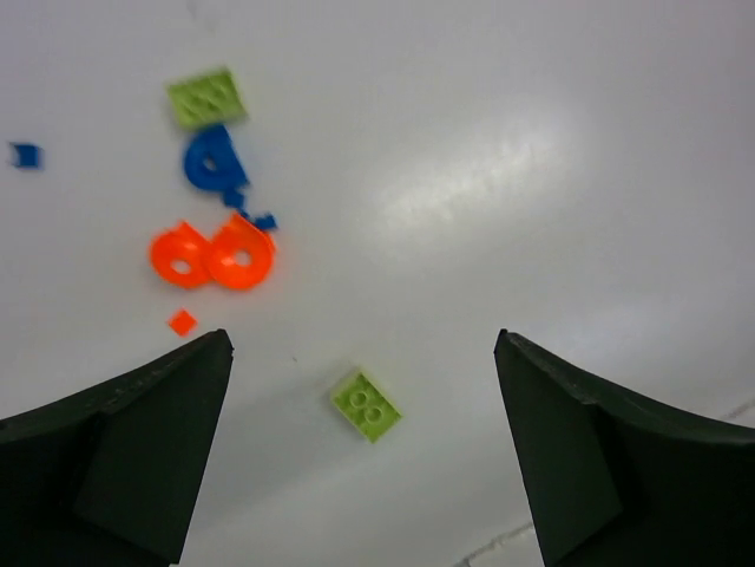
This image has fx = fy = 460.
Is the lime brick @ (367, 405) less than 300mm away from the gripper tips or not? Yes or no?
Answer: yes
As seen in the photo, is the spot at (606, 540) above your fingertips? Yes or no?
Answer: no
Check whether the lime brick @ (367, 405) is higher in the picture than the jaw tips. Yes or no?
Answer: no
